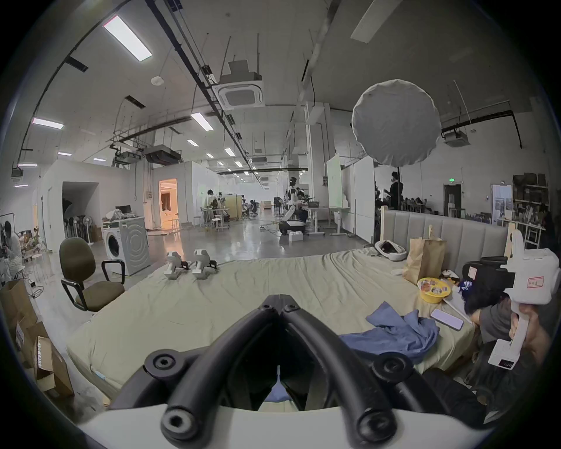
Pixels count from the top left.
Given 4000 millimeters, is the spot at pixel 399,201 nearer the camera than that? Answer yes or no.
Yes.
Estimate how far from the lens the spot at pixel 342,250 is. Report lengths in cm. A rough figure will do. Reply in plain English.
In this image, the depth of the spot at pixel 342,250 is roughly 296 centimeters.
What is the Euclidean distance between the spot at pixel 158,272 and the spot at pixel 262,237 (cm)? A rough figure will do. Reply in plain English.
In the real scene, the spot at pixel 158,272 and the spot at pixel 262,237 are separated by 350 centimeters, point to point.
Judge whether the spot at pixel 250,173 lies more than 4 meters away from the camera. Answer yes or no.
Yes.
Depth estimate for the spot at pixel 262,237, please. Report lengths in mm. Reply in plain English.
The spot at pixel 262,237 appears at a camera distance of 4487 millimeters.
